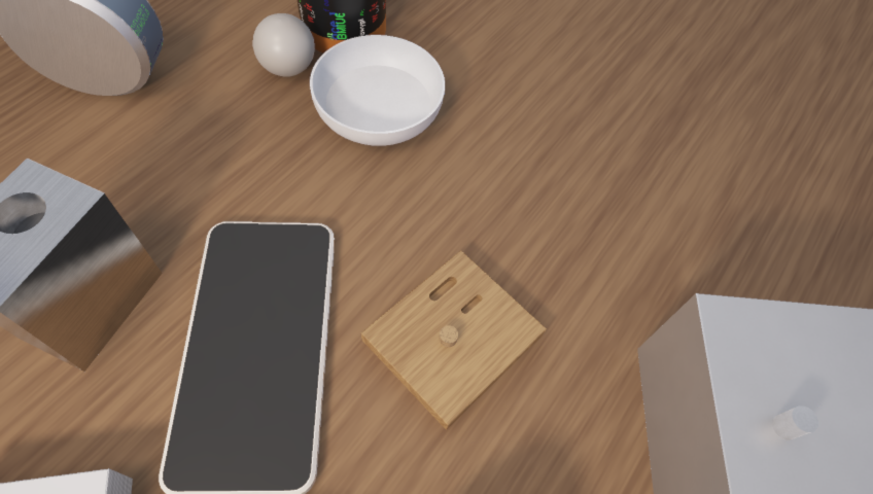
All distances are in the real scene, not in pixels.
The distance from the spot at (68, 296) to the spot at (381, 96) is 0.22 m.
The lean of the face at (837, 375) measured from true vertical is 90°.
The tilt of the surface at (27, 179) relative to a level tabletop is 0°.
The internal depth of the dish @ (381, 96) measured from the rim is 0.02 m.
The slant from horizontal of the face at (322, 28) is 90°.
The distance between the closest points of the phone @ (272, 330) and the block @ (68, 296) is 0.02 m.
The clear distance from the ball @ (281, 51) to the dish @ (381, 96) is 0.01 m.
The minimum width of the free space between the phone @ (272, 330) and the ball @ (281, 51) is 0.11 m.
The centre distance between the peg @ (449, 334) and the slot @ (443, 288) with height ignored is 0.03 m.
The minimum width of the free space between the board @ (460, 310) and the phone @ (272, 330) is 0.02 m.
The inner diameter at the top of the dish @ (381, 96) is 0.08 m.
